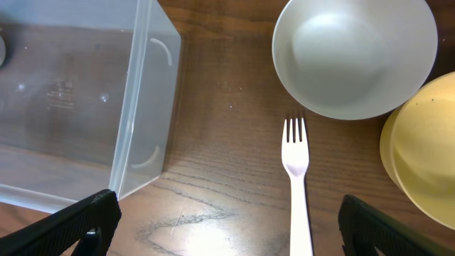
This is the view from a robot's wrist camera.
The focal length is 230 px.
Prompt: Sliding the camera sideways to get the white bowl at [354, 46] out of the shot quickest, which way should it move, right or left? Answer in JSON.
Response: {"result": "left"}

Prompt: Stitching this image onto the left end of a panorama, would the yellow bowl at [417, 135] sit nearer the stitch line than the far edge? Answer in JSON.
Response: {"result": "yes"}

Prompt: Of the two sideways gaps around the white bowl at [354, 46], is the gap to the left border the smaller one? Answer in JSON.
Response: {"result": "no"}

